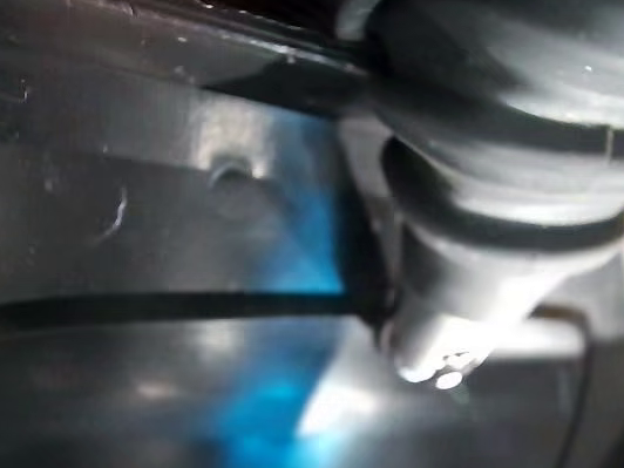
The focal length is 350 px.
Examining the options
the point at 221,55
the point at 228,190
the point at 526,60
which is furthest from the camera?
the point at 228,190

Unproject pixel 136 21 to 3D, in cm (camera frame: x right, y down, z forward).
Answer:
(-3.0, -3.6, 6.7)

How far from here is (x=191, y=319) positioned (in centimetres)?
9.8

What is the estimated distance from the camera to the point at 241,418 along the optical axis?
0.367ft

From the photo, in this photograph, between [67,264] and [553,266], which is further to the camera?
[67,264]

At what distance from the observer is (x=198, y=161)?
3.47 inches

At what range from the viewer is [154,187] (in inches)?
3.47

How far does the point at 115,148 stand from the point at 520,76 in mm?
79

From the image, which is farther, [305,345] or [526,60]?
[305,345]

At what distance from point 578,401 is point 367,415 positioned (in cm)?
9.9

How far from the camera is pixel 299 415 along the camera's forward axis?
115mm

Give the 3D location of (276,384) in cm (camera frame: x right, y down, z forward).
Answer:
(-1.1, 4.8, 11.0)

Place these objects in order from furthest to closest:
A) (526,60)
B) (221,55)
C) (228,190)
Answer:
(228,190), (221,55), (526,60)

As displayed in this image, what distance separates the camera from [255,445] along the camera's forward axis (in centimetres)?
11.6

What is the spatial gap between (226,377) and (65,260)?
5.2 centimetres

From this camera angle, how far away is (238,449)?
0.12m

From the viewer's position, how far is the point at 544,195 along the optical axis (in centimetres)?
5.6

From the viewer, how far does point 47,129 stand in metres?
0.08

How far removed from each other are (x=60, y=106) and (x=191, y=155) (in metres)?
0.03

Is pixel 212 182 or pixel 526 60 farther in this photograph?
pixel 212 182

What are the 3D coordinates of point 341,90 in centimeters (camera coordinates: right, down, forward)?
(0.7, -3.0, 7.8)

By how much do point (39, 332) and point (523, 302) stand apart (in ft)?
0.38
